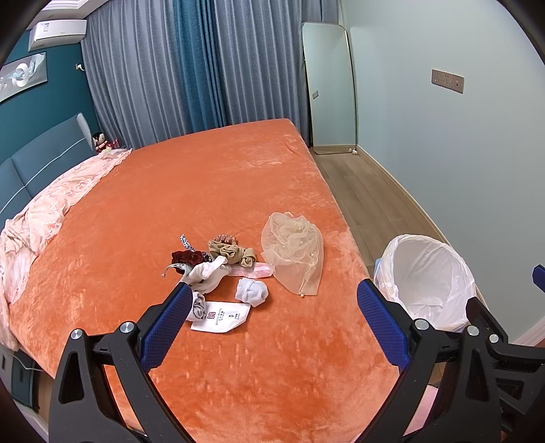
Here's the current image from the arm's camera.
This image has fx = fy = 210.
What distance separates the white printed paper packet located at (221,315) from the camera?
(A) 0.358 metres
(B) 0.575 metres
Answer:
(A) 0.358 metres
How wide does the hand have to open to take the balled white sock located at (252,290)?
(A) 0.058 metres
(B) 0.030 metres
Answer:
(A) 0.058 metres
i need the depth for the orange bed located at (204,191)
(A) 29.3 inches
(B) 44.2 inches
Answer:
(A) 29.3 inches
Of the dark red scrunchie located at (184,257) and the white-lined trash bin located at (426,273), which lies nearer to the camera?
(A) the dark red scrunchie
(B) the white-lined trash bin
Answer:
(A) the dark red scrunchie
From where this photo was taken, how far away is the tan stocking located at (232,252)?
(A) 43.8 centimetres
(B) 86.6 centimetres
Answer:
(A) 43.8 centimetres
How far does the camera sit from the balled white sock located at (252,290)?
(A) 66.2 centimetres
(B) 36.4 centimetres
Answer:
(B) 36.4 centimetres
